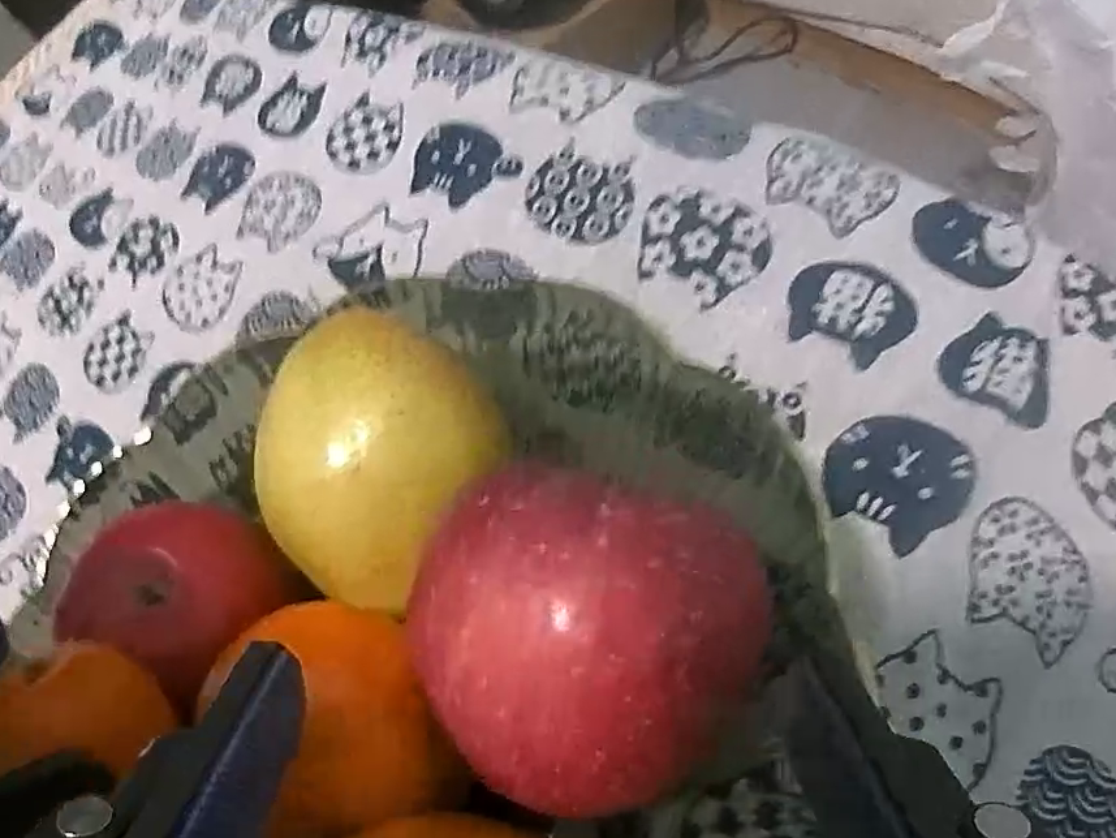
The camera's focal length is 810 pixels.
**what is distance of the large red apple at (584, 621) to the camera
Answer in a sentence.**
The range from the camera to the large red apple at (584, 621) is 0.119 m.

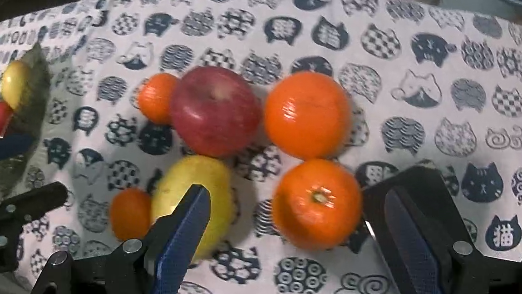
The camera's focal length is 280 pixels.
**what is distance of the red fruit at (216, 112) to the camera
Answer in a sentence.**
The range from the camera to the red fruit at (216, 112) is 0.188 m.

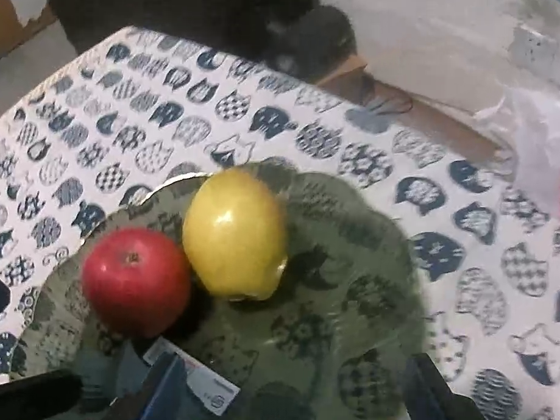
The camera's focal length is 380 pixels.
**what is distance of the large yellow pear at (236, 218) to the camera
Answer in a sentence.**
The range from the camera to the large yellow pear at (236, 218) is 0.207 m.

